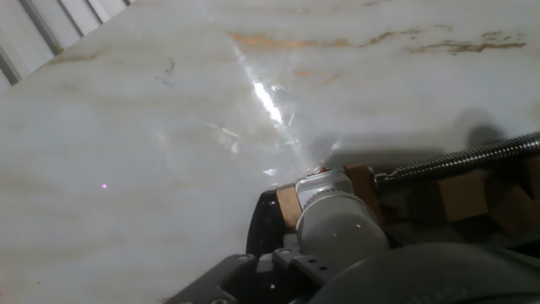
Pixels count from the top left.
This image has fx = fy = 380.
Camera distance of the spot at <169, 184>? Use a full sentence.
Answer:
The estimated depth of the spot at <169, 184> from the camera is 0.314 m.
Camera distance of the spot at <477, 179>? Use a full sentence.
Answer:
The estimated depth of the spot at <477, 179> from the camera is 0.276 m.
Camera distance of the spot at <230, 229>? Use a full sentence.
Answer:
The estimated depth of the spot at <230, 229> from the camera is 0.314 m.
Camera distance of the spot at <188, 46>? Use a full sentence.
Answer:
The estimated depth of the spot at <188, 46> from the camera is 0.307 m.
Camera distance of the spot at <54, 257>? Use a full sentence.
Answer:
The estimated depth of the spot at <54, 257> from the camera is 0.321 m.
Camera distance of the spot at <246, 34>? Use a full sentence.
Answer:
The estimated depth of the spot at <246, 34> from the camera is 0.305 m.
